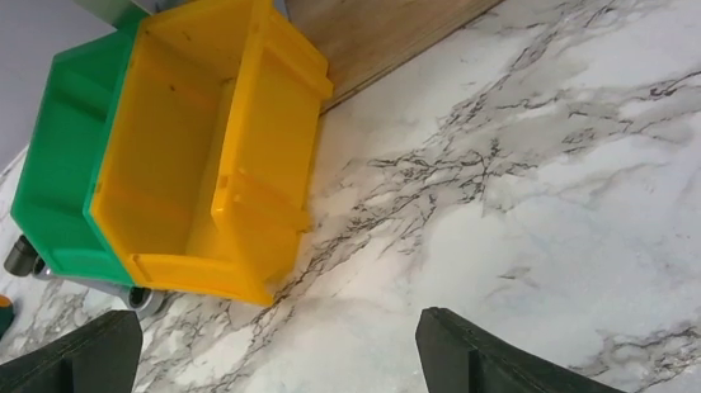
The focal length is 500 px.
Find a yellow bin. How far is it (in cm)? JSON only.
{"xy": [200, 199], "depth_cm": 37.8}
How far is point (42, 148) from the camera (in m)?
0.40
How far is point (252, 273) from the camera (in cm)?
27.3
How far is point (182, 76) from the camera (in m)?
0.36
